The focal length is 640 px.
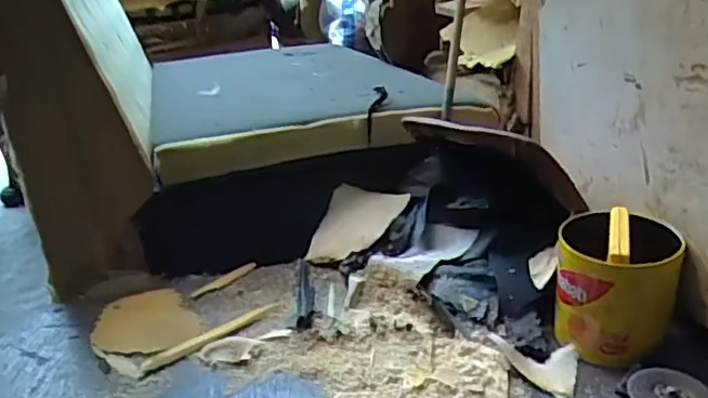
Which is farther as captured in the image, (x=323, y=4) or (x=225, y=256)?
(x=323, y=4)

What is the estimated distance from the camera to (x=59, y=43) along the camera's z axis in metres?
1.005

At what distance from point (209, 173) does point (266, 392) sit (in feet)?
1.518

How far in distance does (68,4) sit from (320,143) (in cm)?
48.5

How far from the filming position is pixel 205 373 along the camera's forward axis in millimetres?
888

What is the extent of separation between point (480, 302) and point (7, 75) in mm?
787

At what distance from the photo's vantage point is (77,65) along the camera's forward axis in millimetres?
1036

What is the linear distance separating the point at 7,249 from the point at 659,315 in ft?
4.928

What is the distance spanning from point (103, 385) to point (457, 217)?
0.612m

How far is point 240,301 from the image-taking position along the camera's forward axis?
104.3cm

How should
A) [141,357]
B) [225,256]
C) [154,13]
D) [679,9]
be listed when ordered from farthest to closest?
[154,13] → [225,256] → [141,357] → [679,9]

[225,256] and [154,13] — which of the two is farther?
[154,13]

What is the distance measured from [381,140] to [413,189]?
113 millimetres

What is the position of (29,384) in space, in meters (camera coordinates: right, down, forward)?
(-0.454, 0.260, 0.898)

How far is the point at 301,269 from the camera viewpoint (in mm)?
1121

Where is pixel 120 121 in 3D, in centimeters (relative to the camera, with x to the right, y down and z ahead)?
(-40.0, -13.3, 110.0)

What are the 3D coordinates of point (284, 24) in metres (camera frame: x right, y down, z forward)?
(-0.267, -0.669, 2.452)

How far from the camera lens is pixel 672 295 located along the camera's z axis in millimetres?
793

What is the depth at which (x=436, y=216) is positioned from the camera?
3.660 feet

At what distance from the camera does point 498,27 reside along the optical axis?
1418 millimetres

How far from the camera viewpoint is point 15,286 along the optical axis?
1.463 metres

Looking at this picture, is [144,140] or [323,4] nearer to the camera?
[144,140]

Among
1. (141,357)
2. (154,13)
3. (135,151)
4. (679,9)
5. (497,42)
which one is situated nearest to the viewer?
(679,9)
